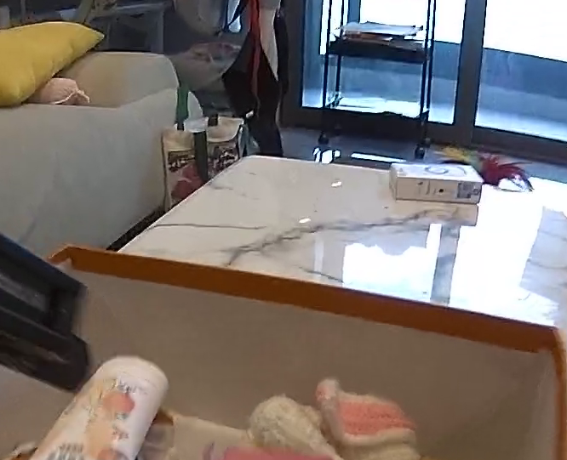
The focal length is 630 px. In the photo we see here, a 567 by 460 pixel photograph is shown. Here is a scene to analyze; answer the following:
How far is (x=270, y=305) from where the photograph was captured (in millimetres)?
350

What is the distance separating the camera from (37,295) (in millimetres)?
130

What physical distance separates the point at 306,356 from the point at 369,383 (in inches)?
1.49

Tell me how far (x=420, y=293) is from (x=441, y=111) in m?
2.377

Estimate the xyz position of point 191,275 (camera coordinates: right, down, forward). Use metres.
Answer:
(-0.053, 0.026, 0.362)

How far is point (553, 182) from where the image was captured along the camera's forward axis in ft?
8.096

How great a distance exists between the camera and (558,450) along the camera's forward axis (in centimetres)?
23.2

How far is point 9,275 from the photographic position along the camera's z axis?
125 mm

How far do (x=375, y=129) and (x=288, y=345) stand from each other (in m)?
2.457

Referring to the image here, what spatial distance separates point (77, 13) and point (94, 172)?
2.854ft

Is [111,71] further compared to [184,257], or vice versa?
[111,71]

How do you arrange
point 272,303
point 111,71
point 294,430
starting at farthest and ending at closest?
point 111,71 > point 272,303 > point 294,430

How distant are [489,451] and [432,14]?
8.134ft

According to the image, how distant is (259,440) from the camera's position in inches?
11.43

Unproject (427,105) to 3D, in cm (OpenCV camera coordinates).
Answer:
(60.5, -54.7, 264.4)

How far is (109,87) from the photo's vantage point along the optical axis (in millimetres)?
1499

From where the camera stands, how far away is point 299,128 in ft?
9.283

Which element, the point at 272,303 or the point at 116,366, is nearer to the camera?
the point at 116,366

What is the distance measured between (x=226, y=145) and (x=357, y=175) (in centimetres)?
68.0

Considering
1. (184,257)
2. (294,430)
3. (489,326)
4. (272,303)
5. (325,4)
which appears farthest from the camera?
(325,4)

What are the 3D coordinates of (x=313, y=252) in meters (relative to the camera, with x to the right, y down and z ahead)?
(0.031, 0.024, 0.665)

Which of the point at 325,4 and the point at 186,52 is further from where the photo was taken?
the point at 325,4

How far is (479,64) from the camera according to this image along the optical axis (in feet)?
8.873
